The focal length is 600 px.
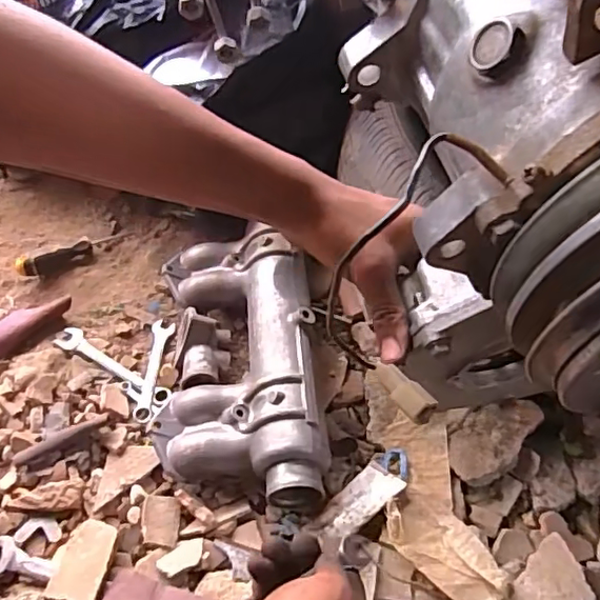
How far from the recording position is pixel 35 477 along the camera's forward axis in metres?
0.606

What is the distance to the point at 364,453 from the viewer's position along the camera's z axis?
630 mm

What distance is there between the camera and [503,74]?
0.197m

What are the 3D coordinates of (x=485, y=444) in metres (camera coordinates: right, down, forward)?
(0.192, 0.149, 0.619)

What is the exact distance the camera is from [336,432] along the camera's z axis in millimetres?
631

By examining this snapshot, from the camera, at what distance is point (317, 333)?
719 mm

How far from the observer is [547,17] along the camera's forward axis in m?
0.191

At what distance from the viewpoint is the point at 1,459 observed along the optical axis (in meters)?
0.629

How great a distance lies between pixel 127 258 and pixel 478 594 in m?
0.581

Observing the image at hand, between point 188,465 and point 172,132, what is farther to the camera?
point 188,465

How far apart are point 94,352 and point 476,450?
44.5 cm

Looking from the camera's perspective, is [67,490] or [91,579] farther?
[67,490]

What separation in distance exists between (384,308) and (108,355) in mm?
448

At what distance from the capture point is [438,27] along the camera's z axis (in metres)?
0.233

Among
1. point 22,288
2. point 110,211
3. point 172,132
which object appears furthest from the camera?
point 110,211

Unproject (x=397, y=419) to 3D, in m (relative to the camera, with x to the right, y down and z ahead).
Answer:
(0.103, 0.126, 0.635)

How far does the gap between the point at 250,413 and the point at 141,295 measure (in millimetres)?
258

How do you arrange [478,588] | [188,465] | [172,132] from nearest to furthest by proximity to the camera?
[172,132] < [478,588] < [188,465]

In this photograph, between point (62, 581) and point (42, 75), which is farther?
point (62, 581)

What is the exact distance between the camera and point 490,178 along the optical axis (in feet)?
0.639

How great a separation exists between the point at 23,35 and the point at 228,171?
0.124 meters

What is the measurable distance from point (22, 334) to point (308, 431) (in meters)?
0.386

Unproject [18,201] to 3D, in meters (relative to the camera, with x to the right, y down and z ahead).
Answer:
(-0.420, -0.147, 0.895)
